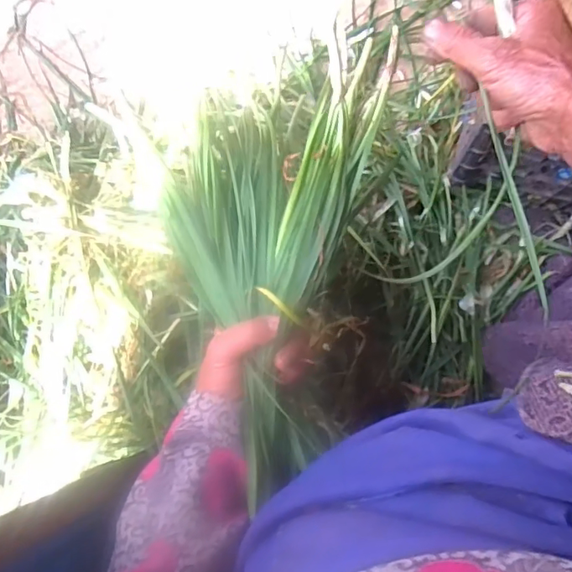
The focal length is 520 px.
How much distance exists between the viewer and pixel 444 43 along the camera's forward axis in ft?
1.187

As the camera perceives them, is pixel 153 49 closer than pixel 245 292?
No

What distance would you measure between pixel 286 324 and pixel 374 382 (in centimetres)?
29.2

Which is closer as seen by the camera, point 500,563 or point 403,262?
point 500,563

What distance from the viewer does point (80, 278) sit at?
1.920ft

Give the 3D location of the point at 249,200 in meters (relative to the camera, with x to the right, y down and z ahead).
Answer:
(-0.031, -0.073, 0.447)

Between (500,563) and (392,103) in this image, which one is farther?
(392,103)

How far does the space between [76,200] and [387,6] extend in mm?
633

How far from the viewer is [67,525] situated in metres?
0.389

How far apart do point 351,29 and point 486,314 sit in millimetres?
536

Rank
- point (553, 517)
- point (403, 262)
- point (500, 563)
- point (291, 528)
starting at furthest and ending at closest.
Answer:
point (403, 262), point (291, 528), point (553, 517), point (500, 563)

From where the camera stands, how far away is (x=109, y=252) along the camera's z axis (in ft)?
1.954

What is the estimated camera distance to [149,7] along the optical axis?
3.274ft

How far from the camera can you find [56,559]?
36.7cm

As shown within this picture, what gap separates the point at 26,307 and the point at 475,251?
1.930ft

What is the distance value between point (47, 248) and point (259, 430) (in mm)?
366

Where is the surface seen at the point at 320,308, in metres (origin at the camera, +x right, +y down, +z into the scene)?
(0.041, 0.026, 0.624)

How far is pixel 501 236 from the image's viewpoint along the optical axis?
75.7 cm

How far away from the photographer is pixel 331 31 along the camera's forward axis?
2.990ft

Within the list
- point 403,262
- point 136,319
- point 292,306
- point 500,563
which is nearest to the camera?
point 500,563

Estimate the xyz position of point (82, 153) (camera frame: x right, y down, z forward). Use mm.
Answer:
(-329, -215, 847)

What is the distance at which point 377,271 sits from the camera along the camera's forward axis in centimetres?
69.9

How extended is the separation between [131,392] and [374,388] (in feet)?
0.994
